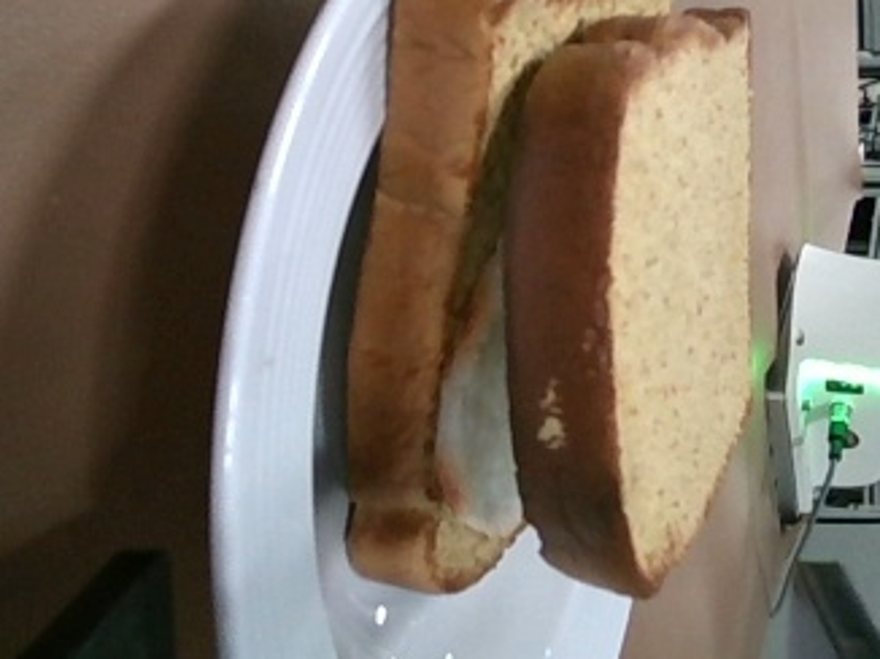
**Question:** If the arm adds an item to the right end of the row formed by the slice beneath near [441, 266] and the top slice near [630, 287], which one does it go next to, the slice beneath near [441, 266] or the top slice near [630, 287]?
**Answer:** The top slice.

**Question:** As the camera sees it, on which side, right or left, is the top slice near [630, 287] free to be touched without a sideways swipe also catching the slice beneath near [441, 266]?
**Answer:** Right.

